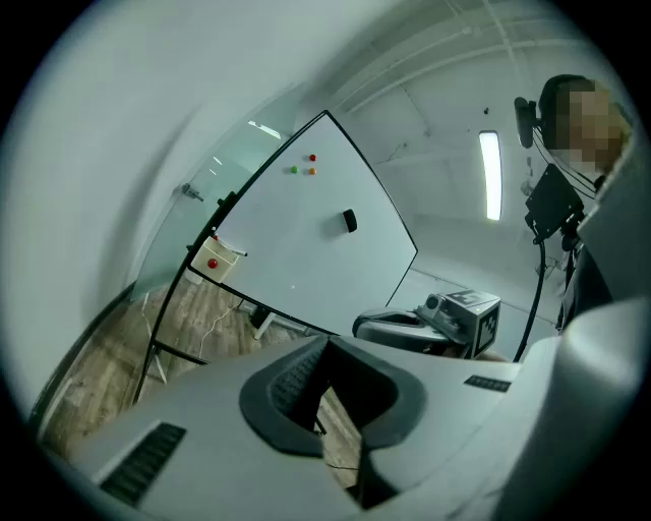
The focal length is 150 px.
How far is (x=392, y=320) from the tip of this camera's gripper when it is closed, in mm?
107

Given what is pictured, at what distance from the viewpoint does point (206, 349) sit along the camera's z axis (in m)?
0.99

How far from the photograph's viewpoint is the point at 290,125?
1.49 m

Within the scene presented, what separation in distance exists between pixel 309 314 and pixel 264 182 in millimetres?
650

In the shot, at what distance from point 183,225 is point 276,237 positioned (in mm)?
1067

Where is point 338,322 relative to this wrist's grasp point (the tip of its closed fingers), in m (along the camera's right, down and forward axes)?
(0.073, 0.334, 0.779)

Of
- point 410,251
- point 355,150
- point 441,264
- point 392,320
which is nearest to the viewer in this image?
point 392,320

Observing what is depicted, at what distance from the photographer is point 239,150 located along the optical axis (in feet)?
3.55

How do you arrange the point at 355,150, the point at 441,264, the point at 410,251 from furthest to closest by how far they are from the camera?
the point at 441,264 > the point at 410,251 > the point at 355,150

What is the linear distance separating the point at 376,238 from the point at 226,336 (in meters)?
1.66

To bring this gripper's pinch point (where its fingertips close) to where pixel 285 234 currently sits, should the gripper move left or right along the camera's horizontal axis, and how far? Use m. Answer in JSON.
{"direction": "left", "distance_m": 0.171}

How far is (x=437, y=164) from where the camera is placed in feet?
6.98

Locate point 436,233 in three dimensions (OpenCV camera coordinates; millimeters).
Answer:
(2574, -573, 3052)

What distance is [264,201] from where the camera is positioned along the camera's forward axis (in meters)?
0.55

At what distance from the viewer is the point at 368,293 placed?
3.168ft

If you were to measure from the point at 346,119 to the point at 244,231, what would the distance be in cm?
316.6

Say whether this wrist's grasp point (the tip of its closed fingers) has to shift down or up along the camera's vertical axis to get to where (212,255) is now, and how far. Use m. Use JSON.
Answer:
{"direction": "up", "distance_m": 0.061}

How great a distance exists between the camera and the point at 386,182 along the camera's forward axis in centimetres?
304.8

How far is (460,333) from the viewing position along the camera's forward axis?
5.06 inches

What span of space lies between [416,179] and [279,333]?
3.72 m

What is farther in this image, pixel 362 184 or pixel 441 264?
pixel 441 264

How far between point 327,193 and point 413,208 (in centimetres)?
341.3

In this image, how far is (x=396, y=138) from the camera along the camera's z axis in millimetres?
2214

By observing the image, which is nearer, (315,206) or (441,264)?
(315,206)

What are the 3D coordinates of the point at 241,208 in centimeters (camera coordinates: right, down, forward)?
(-30.7, -18.6, 51.0)

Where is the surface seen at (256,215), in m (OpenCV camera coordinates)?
(-0.259, -0.165, 0.544)

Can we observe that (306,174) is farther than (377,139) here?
No
